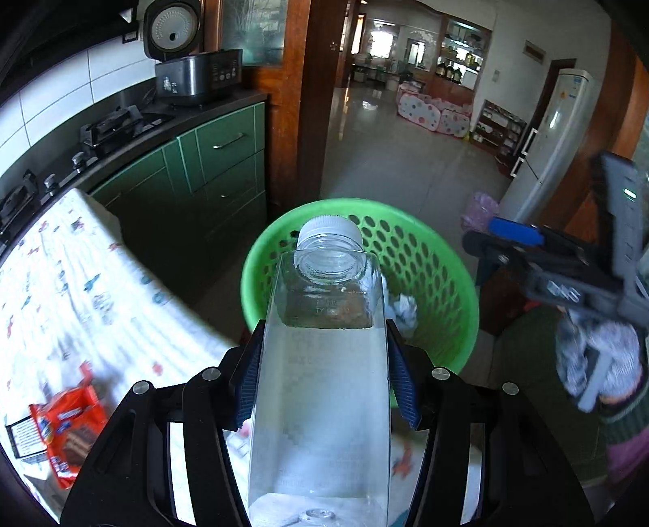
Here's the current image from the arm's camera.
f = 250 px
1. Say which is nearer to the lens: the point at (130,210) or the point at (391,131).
The point at (130,210)
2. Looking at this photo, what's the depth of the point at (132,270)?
0.2 m
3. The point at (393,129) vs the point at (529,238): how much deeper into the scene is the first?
2.5 m
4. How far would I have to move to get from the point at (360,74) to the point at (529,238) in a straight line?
6.0 m
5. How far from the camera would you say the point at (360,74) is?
4.4 m
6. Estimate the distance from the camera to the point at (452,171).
2.2 m
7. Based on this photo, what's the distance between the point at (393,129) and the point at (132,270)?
3.2 m
